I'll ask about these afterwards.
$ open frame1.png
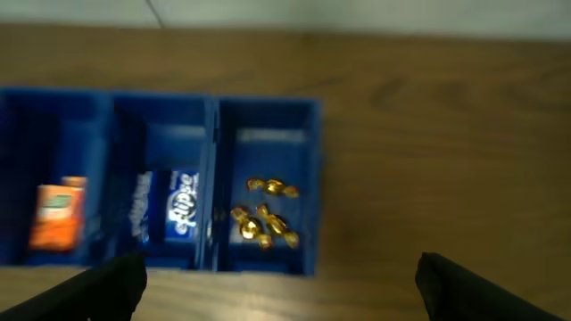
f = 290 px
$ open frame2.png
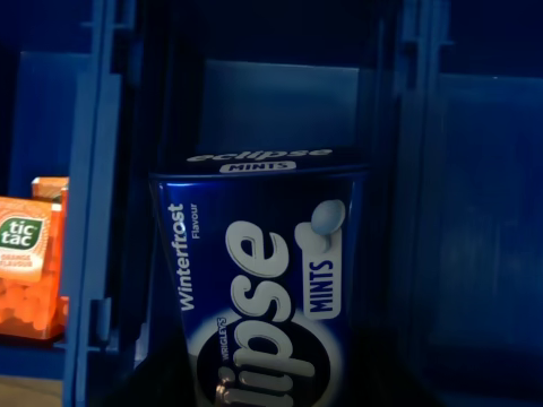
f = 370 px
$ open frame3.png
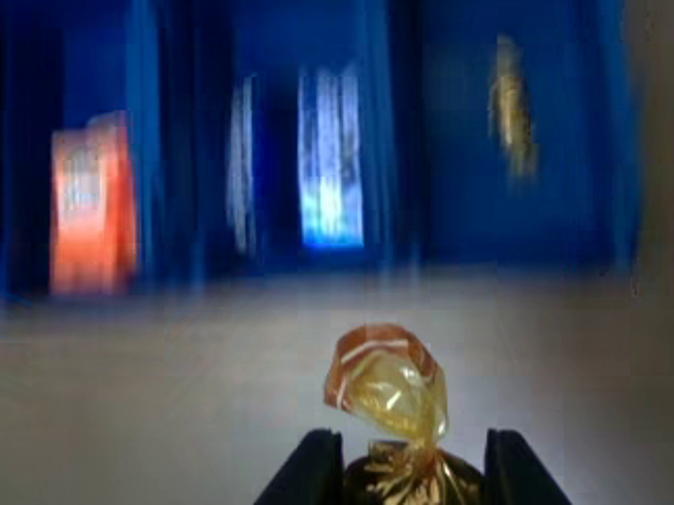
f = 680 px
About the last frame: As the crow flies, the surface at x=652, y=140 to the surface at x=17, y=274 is 30.8 centimeters.
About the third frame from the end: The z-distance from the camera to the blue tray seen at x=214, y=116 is 22.9 centimeters.
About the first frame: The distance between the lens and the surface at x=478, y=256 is 30.8 centimeters.
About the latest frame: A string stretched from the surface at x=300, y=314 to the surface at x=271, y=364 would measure 3.0 centimeters.
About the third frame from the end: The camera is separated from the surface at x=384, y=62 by 32.1 centimeters.
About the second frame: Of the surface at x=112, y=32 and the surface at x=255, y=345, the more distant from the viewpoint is the surface at x=112, y=32.
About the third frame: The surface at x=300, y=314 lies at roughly 35.4 centimeters from the camera.
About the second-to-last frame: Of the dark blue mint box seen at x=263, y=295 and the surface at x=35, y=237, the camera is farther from the surface at x=35, y=237.
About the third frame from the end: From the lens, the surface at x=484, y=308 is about 6.6 centimeters away.
